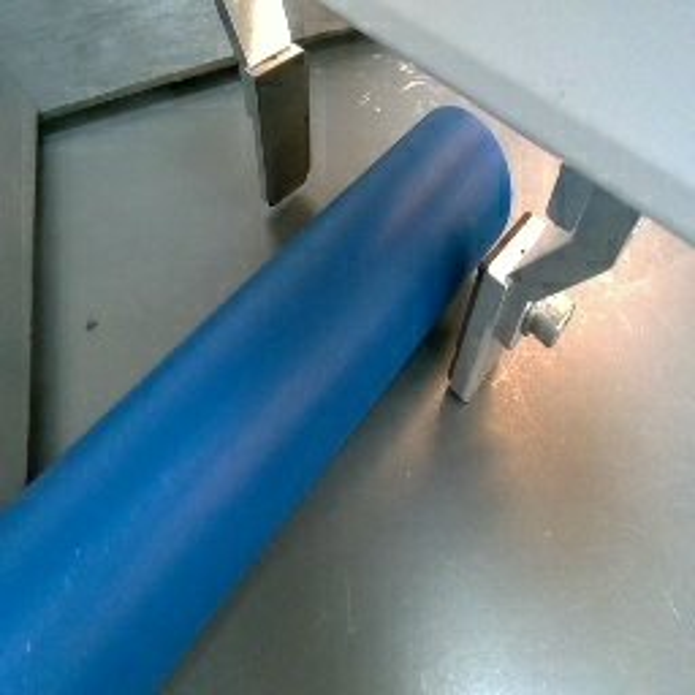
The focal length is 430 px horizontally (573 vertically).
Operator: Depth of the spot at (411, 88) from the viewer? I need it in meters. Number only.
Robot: 0.215
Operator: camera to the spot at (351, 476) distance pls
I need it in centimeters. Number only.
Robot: 11.8
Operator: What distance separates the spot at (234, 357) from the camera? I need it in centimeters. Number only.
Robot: 8.9
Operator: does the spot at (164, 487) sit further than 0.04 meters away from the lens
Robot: Yes.
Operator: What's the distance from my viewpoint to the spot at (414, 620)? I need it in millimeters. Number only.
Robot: 101
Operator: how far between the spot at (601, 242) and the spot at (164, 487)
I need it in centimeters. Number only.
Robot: 9.4
